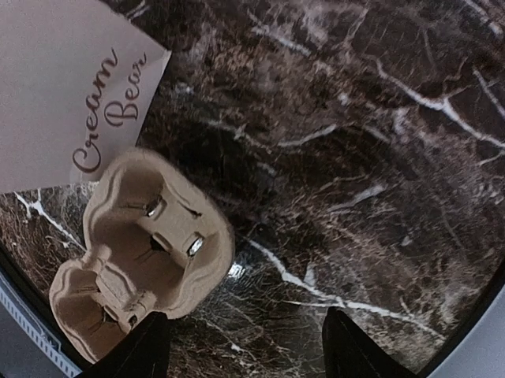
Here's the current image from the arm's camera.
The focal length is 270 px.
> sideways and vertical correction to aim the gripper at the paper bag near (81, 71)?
left: 9.4 cm, up: 9.4 cm
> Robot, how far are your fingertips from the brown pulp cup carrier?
13.4 cm
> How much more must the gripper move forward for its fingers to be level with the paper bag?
7.9 cm
